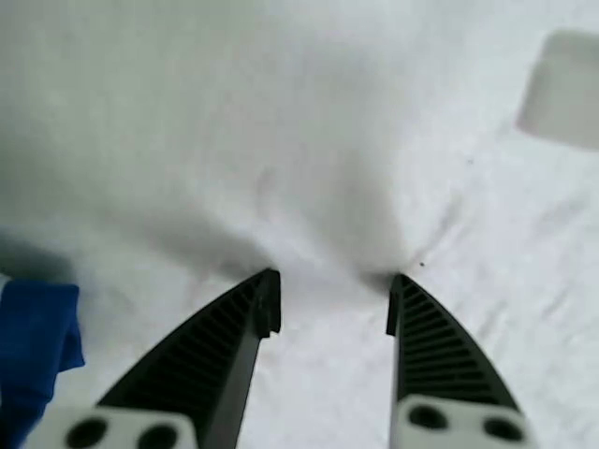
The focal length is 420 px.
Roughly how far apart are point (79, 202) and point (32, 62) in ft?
0.13

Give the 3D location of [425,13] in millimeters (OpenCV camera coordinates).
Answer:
(27, -47, 93)

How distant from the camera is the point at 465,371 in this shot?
0.294 ft

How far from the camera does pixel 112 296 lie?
141mm

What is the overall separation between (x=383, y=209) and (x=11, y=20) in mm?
101

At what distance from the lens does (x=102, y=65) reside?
0.10 m

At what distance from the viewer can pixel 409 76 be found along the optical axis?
10.0cm

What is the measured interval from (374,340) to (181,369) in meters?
0.08

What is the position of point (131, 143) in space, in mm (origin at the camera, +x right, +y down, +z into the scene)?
(-44, -22, 111)

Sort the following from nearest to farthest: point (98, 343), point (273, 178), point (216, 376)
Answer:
point (216, 376)
point (273, 178)
point (98, 343)

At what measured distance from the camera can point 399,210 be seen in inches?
4.76

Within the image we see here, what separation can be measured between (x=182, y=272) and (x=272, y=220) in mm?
36

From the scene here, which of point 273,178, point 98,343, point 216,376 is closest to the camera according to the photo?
point 216,376

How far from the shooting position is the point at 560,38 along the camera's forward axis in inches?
3.75

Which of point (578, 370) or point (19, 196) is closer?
point (19, 196)

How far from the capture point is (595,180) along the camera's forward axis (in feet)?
0.37

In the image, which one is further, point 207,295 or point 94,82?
point 207,295

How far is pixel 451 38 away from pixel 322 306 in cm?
8.7

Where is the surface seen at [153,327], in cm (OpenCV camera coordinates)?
(-5.1, 3.6, 14.9)

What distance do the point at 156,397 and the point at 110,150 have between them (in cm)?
6.4

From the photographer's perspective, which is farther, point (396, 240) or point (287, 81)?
point (396, 240)

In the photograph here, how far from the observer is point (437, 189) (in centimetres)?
11.7

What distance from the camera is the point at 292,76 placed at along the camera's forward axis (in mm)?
100
